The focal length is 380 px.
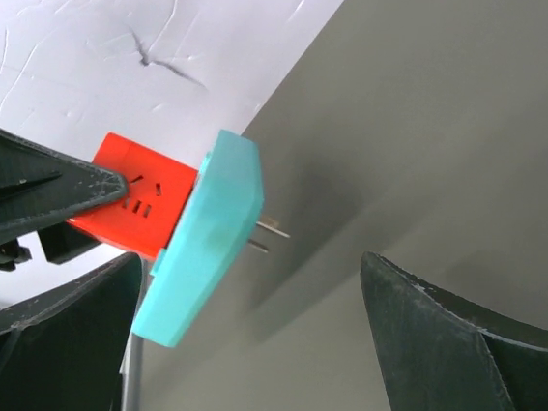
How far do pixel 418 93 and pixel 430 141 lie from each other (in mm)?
37

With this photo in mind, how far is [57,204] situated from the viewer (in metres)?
0.197

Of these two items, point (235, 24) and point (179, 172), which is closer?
point (179, 172)

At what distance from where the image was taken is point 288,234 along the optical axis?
278mm

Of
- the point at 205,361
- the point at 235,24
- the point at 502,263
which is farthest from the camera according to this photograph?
the point at 235,24

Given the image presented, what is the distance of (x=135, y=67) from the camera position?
40.6cm

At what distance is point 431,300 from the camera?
0.097 meters

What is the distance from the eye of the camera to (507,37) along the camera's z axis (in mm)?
190

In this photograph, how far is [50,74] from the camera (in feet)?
1.302

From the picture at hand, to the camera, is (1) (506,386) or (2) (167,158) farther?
(2) (167,158)

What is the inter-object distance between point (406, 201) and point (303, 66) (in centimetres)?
19.5

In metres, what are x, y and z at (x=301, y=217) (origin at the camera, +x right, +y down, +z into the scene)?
(0.019, 0.008, 0.275)

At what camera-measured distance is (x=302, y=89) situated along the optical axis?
0.337 metres

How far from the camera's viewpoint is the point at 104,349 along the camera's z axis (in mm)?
110

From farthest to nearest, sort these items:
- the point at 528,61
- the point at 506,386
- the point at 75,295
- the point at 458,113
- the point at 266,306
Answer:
the point at 266,306
the point at 458,113
the point at 528,61
the point at 75,295
the point at 506,386

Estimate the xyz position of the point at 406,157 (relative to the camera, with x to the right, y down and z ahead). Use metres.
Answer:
(0.074, -0.027, 0.216)

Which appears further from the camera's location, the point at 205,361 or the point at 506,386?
the point at 205,361

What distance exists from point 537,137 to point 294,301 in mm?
160

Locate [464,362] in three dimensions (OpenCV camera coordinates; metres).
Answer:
(0.038, 0.031, 0.076)

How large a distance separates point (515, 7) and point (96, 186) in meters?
0.236

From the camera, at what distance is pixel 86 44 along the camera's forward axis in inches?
15.02

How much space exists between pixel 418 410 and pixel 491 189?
0.366 feet

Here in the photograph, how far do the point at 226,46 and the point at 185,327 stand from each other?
306 millimetres
